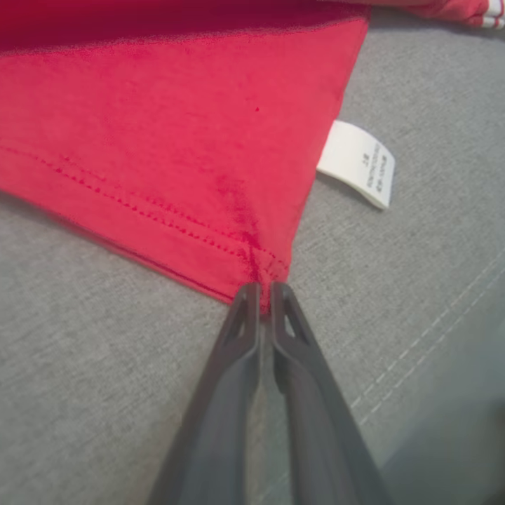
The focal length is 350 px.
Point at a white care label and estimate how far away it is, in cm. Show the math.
Pixel: (360, 163)
Edges: (326, 142), (392, 182)
Span in the image = √((392 − 326)² + (182 − 142)²) = 77 px
Actual span ≈ 2.9 cm
Depth = focal length × actual span ÷ span in the image = 350 × 2.9 ÷ 77 = 13.2 cm
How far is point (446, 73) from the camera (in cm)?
17.9
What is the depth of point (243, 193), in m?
0.12
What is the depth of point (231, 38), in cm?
14.1
